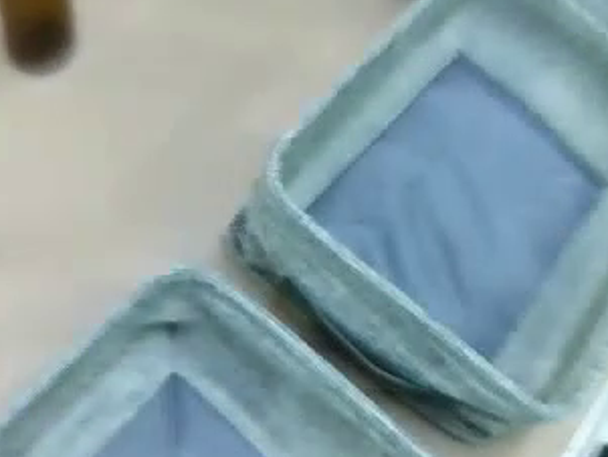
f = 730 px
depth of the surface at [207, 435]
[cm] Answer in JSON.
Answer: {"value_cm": 41.3}
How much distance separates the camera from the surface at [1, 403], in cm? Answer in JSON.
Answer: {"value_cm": 40.2}
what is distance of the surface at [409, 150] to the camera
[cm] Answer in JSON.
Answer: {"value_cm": 52.1}
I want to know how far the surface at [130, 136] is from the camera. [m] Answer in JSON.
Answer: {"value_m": 0.492}
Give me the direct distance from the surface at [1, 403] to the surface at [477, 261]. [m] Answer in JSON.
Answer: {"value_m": 0.323}
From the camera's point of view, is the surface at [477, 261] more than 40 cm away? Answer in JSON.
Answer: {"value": true}
